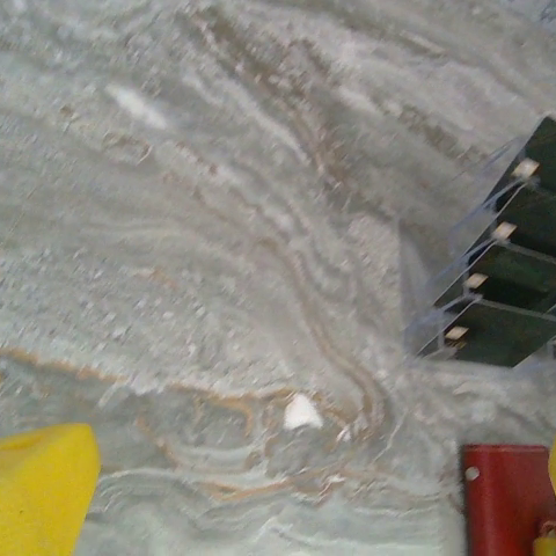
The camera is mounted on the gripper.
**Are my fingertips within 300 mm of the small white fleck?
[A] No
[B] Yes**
[B] Yes

